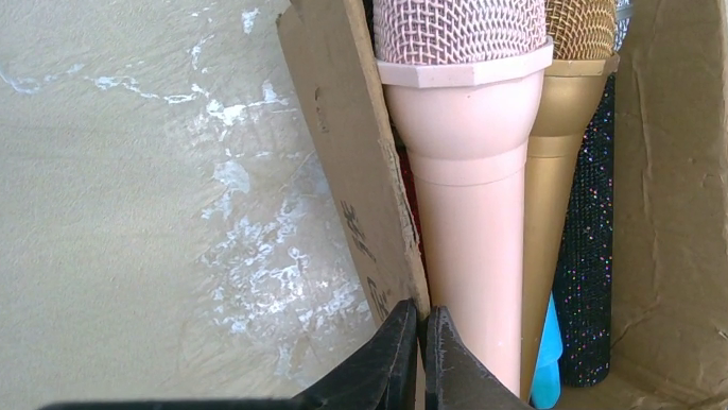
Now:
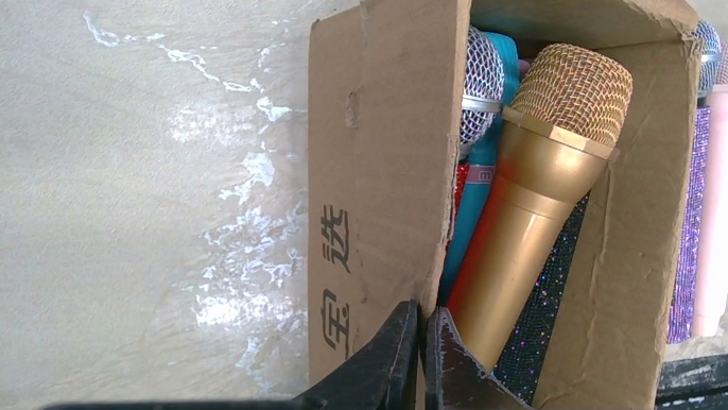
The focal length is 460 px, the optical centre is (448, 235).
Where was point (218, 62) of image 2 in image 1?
[150, 77]
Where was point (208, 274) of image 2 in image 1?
[218, 296]
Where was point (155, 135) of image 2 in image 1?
[116, 173]
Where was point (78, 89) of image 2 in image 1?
[20, 148]
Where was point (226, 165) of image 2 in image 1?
[198, 183]
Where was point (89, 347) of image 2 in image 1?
[132, 392]
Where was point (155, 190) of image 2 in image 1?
[137, 229]
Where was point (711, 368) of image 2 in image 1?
out of view
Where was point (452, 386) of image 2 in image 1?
on the gripper
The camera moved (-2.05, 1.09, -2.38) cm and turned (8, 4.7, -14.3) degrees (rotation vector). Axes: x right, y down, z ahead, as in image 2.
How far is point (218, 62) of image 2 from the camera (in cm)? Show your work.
Match in image 1: (150, 77)
Lens distortion: small
With the camera's turn undone = (150, 77) rotated by (-8, -4.7, 14.3) degrees = (152, 66)
Disparity in x = 152 - 218 = -66 px
Pixels from centre = 152 - 448 = -296 px
Depth = (focal length * move right - pixels from centre * move ahead) / disparity = (460 * (-2.05) - (-296) * (-2.38)) / (-66) = (-943 - 704.48) / (-66) = -1647.48 / (-66) = 25.0 cm
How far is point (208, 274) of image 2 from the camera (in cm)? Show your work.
Match in image 1: (218, 296)
Lens distortion: small
With the camera's turn undone = (218, 296) rotated by (-8, -4.7, 14.3) degrees = (147, 298)
Disparity in x = 147 - 208 = -61 px
Pixels from centre = 147 - 448 = -301 px
Depth = (focal length * move right - pixels from centre * move ahead) / disparity = (460 * (-2.05) - (-301) * (-2.38)) / (-61) = (-943 - 716.38) / (-61) = -1659.38 / (-61) = 27.2 cm
